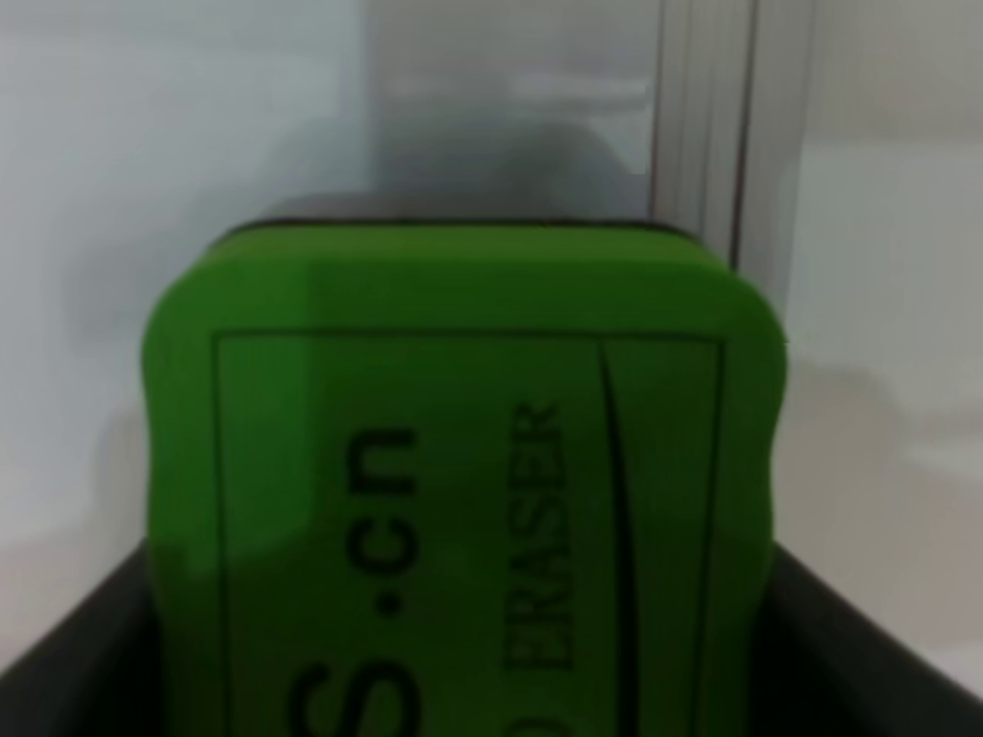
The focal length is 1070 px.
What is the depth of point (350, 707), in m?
0.097
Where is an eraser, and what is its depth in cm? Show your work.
Pixel: (463, 484)
Edges: (150, 479), (769, 479)
Apparent span = 769 - 150 = 619 px
Physical span ~ 5.4 cm
Distance = focal length * physical span / apparent span = 1070 * 5.4 / 619 = 9.3 cm
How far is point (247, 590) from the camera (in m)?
0.095
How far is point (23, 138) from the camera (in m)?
0.138
